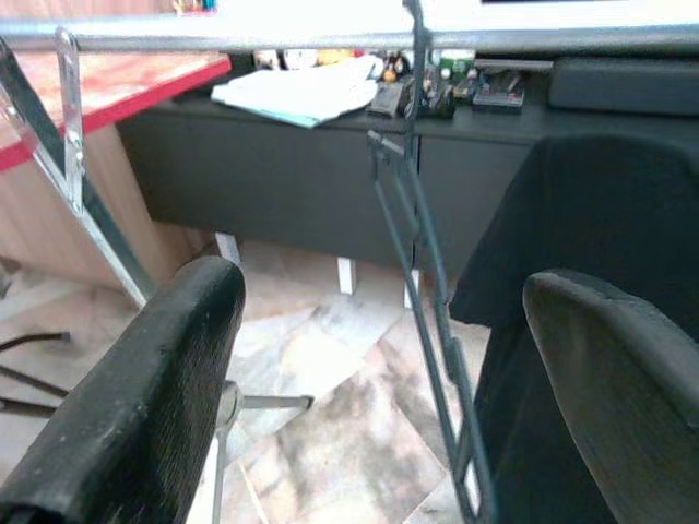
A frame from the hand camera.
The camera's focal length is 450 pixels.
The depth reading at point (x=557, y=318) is 0.09 m.
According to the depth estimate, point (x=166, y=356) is 0.06 m from the camera.
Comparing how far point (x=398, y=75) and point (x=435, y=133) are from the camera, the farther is point (x=398, y=75).
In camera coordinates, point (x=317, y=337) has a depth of 1.14 m.
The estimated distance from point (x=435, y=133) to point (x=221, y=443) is 0.64 m.
